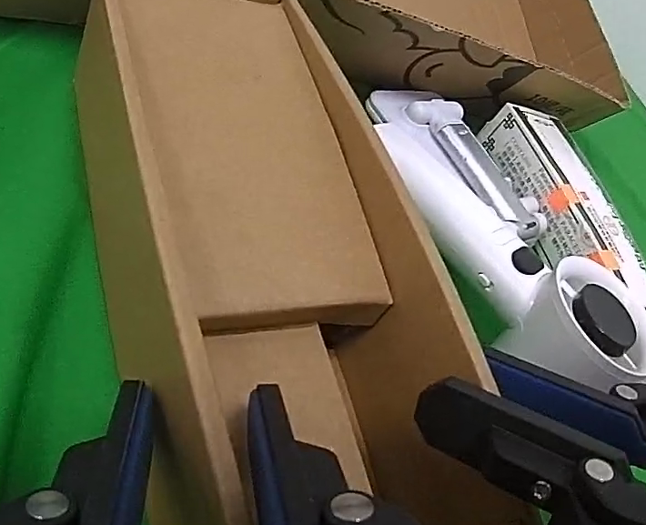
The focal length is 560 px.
Prompt: How far does the camera sit from point x=379, y=315? Reply in plain English.
Response: The camera is 16.8cm from point x=379, y=315.

Prompt: How far does the camera sit from point x=166, y=118? Reply in plain English.
Response: The camera is 15.7cm from point x=166, y=118.

Prompt: How far does the camera sit from point x=610, y=296? Reply in plain English.
Response: The camera is 20.9cm from point x=610, y=296.

